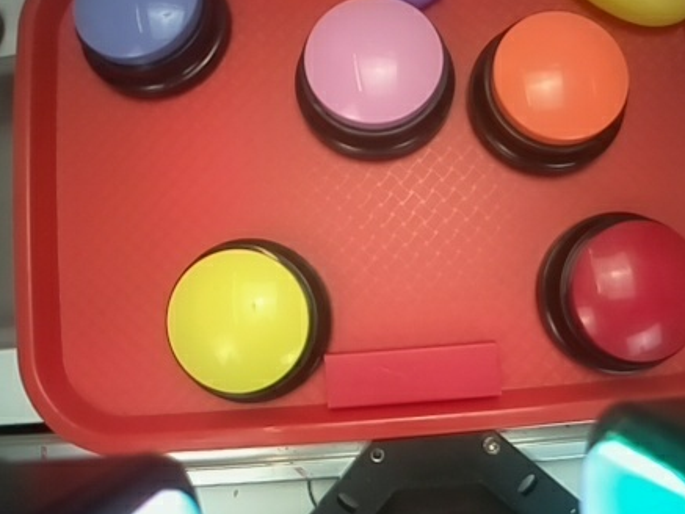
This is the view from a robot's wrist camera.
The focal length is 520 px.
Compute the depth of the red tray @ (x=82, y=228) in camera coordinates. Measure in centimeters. Around 28.1 cm.
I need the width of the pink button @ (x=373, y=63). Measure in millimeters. Around 73 mm.
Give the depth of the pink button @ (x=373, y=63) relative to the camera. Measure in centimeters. Around 25.5 cm.
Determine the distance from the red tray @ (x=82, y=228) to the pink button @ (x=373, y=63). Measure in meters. Around 0.184 m.
